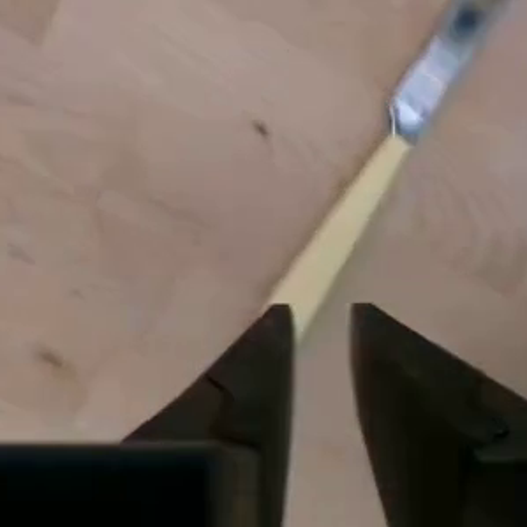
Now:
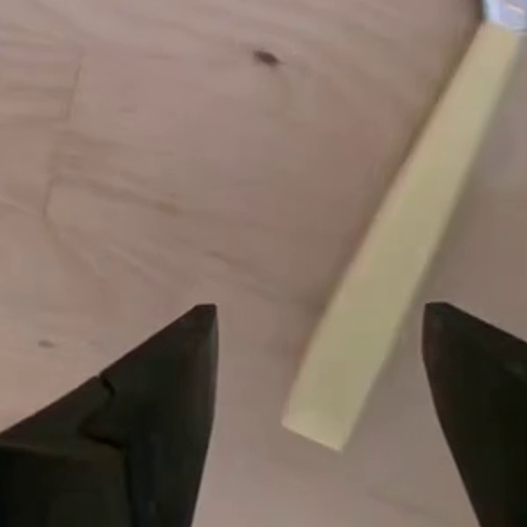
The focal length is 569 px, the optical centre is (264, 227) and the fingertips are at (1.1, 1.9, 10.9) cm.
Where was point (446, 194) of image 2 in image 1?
[355, 229]
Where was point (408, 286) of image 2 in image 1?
[324, 283]
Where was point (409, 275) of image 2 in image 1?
[326, 277]
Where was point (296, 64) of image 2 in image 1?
[279, 135]
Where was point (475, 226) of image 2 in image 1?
[369, 252]
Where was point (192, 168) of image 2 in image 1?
[202, 189]
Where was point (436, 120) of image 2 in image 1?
[356, 185]
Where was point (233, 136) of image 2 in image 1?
[232, 174]
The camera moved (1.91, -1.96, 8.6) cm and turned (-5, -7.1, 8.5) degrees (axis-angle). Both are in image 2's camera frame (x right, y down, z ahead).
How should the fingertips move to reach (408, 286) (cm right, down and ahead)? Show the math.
In image 1: (324, 283)
Lens distortion: small
With the camera's turn undone = (324, 283) rotated by (5, 7.1, -8.5) degrees = (400, 219)
Shift in y = 219 − 286 = -67 px
Pixels from centre = 219 − 227 = -8 px
Depth = (focal length × move down − pixels from centre × move ahead) ÷ shift = (569 × (-1.96) − (-8) × 8.6) ÷ (-67) = (-1115.24 − (-68.8)) ÷ (-67) = -1046.44 ÷ (-67) = 15.6 cm
Right of the camera = (x − centre x) × depth ÷ focal length = (408 − 264) × 15.6 ÷ 569 = 3.9 cm
Down from the camera = (y − centre y) × depth ÷ focal length = (286 − 227) × 15.6 ÷ 569 = 1.6 cm
Offset = (right, down, depth) − fingertips = (3.9, 1.6, 15.6) − (1.1, 1.9, 10.9) = (2.8, -0.3, 4.7) cm
Between the fingers? no
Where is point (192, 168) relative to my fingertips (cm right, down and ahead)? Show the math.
In image 1: (202, 189)
Lens distortion: small
With the camera's turn undone = (202, 189) rotated by (5, 7.1, -8.5) degrees = (264, 144)
Shift in x = 264 − 192 = 72 px
Pixels from centre = 264 − 264 = 0 px
Depth = (focal length × move right − pixels from centre × move ahead) ÷ shift = (569 × 1.91 − 0 × 8.6) ÷ 72 = (1086.79 − 0) ÷ 72 = 1086.79 ÷ 72 = 15.1 cm
Right of the camera = (x − centre x) × depth ÷ focal length = (192 − 264) × 15.1 ÷ 569 = -1.9 cm
Down from the camera = (y − centre y) × depth ÷ focal length = (168 − 227) × 15.1 ÷ 569 = -1.6 cm
Offset = (right, down, depth) − fingertips = (-1.9, -1.6, 15.1) − (1.1, 1.9, 10.9) = (-3.0, -3.5, 4.2) cm
Between the fingers? no
